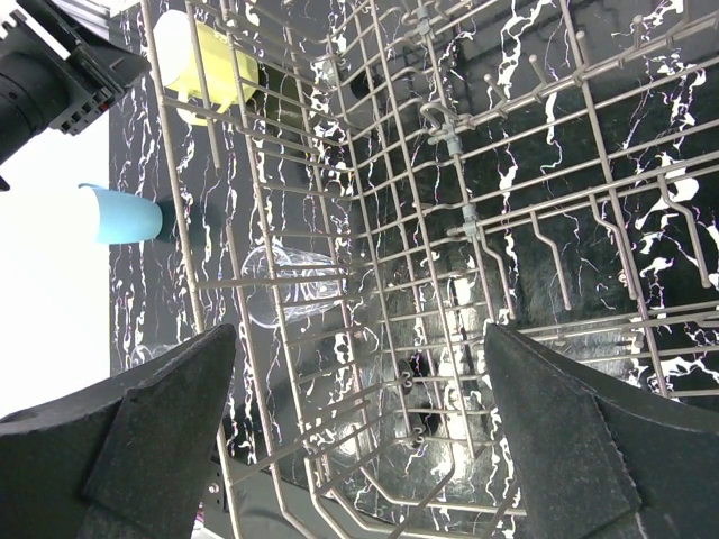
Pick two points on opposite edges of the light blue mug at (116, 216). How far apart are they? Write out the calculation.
Physical size ≈ 7.8 cm
Edge pixels: (110, 244), (123, 193)
Size in the image = √((123 − 110)² + (244 − 193)²) = 53 px
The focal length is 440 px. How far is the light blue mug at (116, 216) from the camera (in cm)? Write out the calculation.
Distance from the camera = focal length × physical size / size in the image = 440 × 7.8 / 53 = 64.8 cm
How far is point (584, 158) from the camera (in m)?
0.357
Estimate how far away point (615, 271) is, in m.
0.348
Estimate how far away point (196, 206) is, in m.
0.647
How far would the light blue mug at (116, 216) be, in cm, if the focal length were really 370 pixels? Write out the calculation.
Distance from the camera = focal length × physical size / size in the image = 370 × 7.8 / 53 = 54.5 cm
